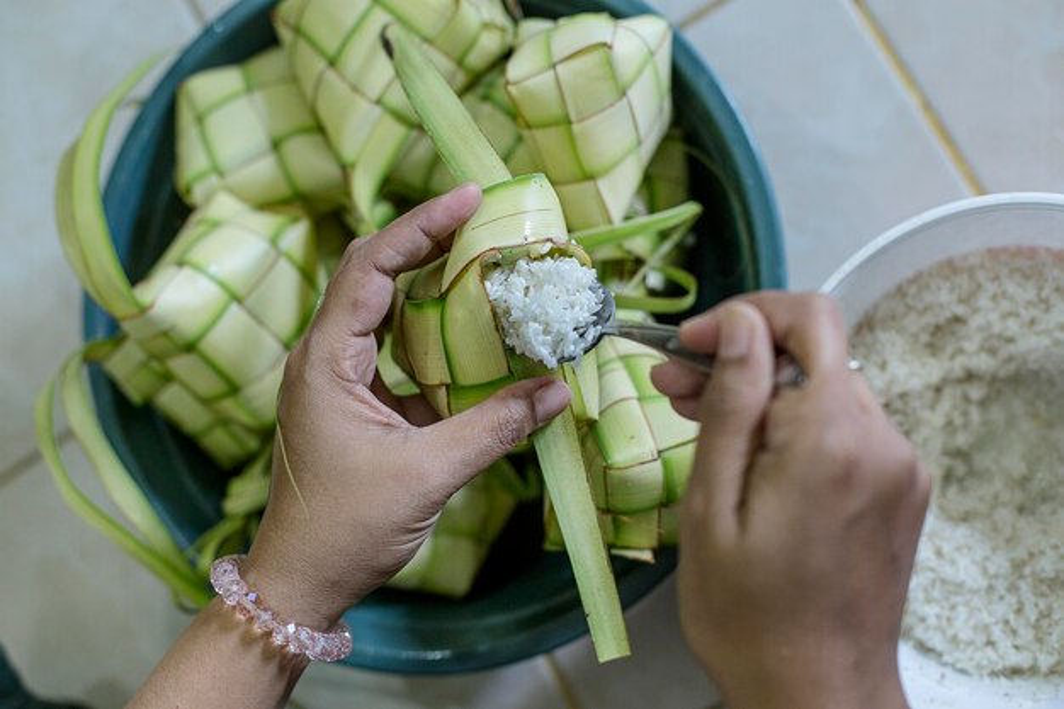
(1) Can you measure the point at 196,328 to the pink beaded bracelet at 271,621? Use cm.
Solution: It comes to 16.0 cm.
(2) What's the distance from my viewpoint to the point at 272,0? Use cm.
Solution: It's roughly 78.3 cm from the lens.
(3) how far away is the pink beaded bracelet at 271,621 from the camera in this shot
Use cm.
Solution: Maybe 66.7 cm.
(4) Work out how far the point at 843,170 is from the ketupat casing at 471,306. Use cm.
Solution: Looks like 29.6 cm.
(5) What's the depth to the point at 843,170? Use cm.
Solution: Roughly 83.9 cm from the viewpoint.
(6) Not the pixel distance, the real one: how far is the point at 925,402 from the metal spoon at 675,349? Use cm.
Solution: I get 20.4 cm.
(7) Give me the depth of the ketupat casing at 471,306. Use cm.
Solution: I'd estimate 63.2 cm.
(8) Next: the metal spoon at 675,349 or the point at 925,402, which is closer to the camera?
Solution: The metal spoon at 675,349 is in front.
